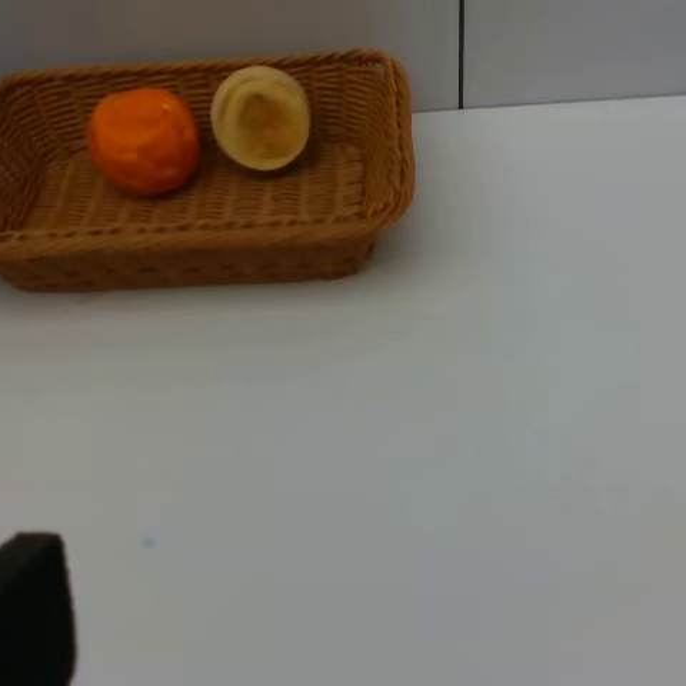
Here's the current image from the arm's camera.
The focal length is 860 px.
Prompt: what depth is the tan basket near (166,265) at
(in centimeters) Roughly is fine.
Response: 51 centimeters

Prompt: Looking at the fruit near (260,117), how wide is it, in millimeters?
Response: 64 millimeters

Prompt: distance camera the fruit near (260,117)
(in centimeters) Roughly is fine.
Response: 56 centimeters

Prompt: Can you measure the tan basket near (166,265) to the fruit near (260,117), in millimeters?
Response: 124 millimeters

